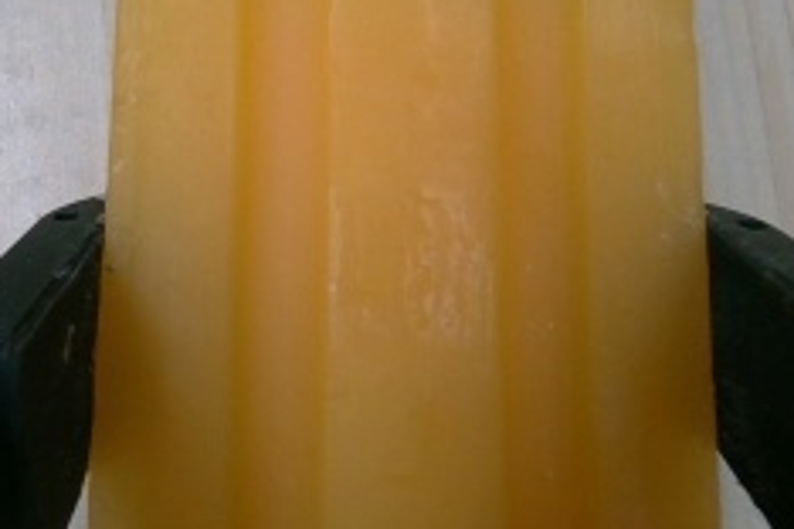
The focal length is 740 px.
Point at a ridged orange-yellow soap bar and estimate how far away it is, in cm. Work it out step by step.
Pixel: (405, 374)
Endpoints: (110, 233), (700, 233)
Size in the image = 700 − 110 = 590 px
Actual size ≈ 6.7 cm
Distance from the camera = focal length × actual size / size in the image = 740 × 6.7 / 590 = 8.4 cm
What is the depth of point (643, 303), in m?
0.08
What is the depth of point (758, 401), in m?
0.08
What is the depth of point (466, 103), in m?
0.08
